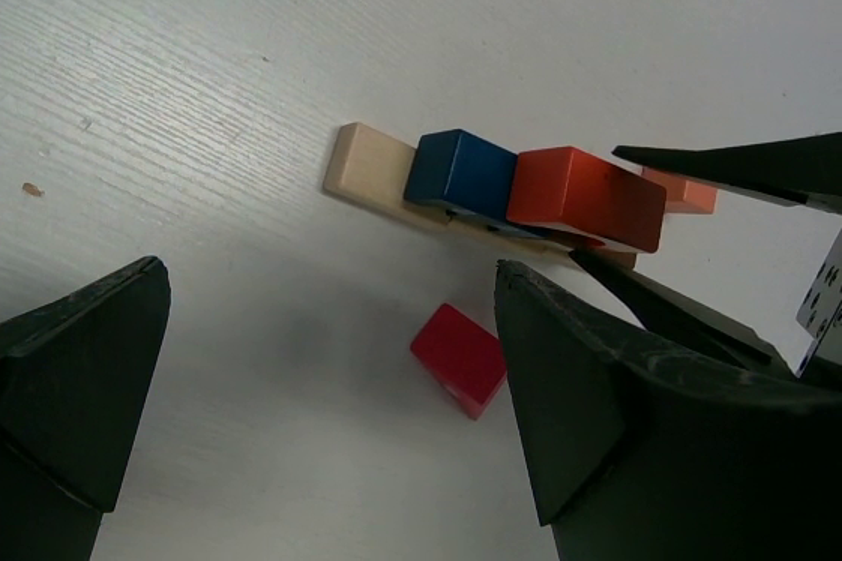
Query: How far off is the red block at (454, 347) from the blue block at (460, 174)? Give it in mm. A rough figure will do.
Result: 88 millimeters
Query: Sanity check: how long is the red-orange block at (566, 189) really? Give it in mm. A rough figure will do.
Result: 65 millimeters
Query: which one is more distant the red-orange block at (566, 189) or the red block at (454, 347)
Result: The red block
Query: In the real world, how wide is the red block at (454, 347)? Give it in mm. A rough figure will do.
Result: 43 millimeters
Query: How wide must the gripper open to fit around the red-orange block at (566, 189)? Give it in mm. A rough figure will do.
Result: 31 millimeters
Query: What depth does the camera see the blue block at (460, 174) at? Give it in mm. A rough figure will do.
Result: 235 millimeters
